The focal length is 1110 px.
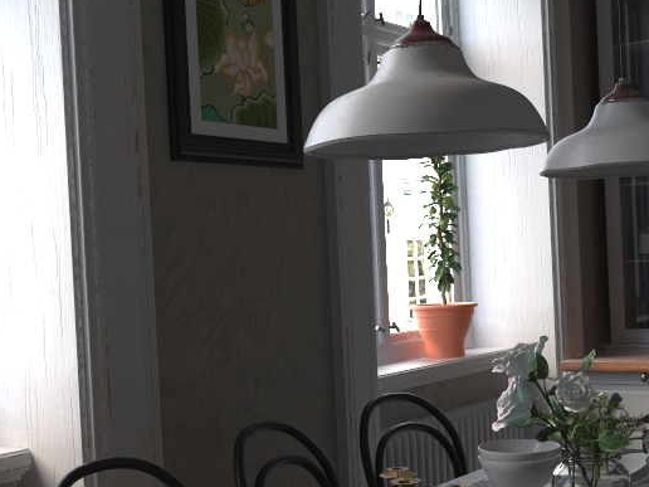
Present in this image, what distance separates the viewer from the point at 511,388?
186 cm

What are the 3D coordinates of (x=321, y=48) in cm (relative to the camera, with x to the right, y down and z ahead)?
(-1, -55, 314)

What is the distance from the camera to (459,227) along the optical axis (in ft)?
15.1

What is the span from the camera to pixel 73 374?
2.36m

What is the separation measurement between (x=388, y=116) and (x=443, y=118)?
78 millimetres

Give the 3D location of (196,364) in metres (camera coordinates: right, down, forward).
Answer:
(-0.31, 0.29, 2.66)

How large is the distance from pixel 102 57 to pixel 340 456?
133 cm

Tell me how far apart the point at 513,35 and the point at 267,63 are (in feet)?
6.04

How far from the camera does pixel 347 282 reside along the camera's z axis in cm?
316

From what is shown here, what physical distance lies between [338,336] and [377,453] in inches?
14.9

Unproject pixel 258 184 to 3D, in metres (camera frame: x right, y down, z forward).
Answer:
(-0.17, -0.15, 2.89)

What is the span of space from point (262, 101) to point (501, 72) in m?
1.87

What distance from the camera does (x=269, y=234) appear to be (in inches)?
115

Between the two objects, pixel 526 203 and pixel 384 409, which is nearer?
pixel 384 409

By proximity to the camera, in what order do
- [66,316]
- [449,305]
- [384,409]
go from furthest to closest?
1. [449,305]
2. [384,409]
3. [66,316]

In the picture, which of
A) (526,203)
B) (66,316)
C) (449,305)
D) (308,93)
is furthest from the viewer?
(526,203)

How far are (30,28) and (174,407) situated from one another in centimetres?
91

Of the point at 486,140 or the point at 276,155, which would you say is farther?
the point at 276,155

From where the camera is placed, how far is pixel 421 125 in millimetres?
1547

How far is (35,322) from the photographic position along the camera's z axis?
7.94 ft

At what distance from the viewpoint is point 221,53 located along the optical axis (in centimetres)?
279

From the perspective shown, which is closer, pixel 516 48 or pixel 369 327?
pixel 369 327

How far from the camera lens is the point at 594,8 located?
193 inches
